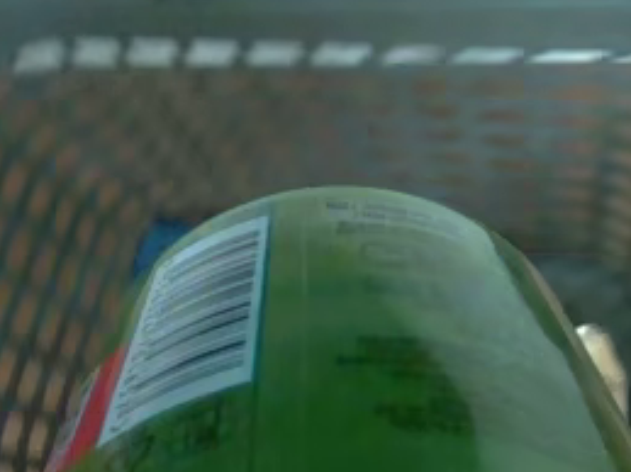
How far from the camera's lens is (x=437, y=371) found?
0.072 metres

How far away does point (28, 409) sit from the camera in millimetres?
503

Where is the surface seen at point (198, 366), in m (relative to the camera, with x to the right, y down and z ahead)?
(-0.011, 0.012, 0.076)

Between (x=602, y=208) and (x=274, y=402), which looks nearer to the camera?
(x=274, y=402)

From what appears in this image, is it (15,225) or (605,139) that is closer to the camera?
(605,139)

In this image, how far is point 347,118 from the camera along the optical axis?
1.455 feet

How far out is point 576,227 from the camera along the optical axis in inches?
19.23

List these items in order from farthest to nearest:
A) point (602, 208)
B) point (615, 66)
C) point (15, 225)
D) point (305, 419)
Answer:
1. point (15, 225)
2. point (602, 208)
3. point (615, 66)
4. point (305, 419)

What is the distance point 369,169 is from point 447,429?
43.0cm

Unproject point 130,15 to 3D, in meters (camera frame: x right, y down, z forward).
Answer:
(-0.094, -0.112, 0.406)

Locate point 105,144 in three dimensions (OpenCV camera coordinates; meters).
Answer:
(-0.135, -0.059, 0.520)

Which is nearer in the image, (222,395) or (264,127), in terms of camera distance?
(222,395)

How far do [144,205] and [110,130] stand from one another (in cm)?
8.1

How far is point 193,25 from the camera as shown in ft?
1.306

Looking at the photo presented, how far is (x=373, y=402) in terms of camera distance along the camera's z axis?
68 millimetres

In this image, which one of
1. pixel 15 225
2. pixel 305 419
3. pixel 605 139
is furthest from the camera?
pixel 15 225

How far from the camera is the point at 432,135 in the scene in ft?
1.438

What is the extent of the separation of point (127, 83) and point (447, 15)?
206 millimetres

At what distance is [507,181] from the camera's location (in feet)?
1.536

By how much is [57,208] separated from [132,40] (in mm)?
148

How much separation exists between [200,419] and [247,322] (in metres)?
0.013

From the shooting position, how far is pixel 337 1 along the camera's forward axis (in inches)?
14.19

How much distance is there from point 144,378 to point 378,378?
0.024 meters
